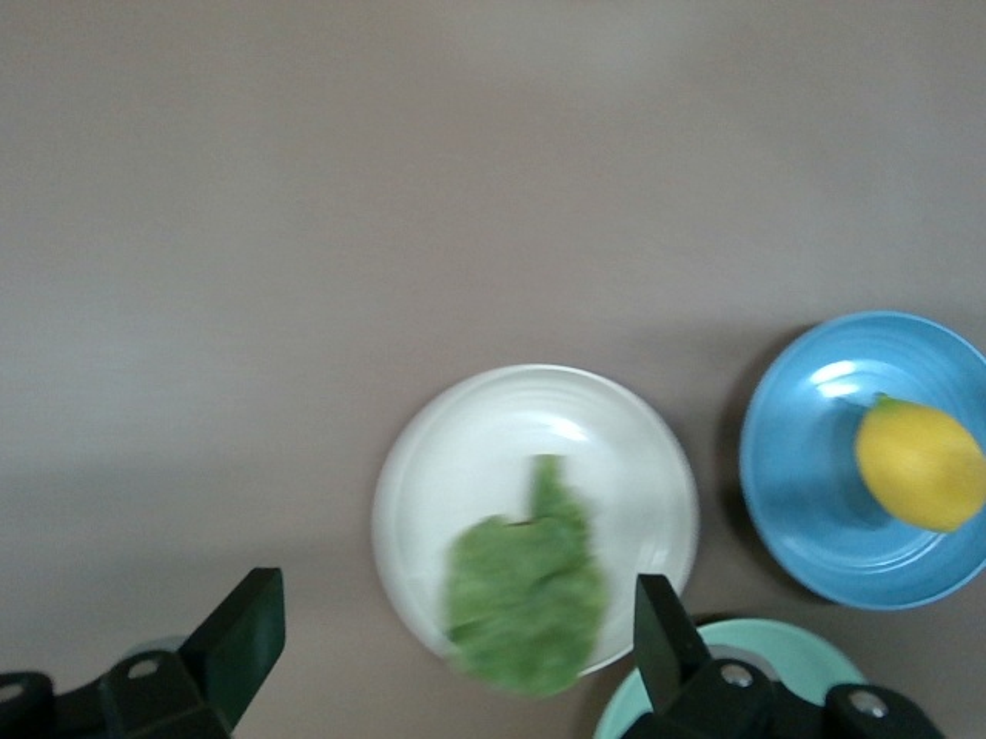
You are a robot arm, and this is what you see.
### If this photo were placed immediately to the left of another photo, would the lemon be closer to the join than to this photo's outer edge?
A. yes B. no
A.

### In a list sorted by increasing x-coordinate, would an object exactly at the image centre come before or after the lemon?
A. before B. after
A.

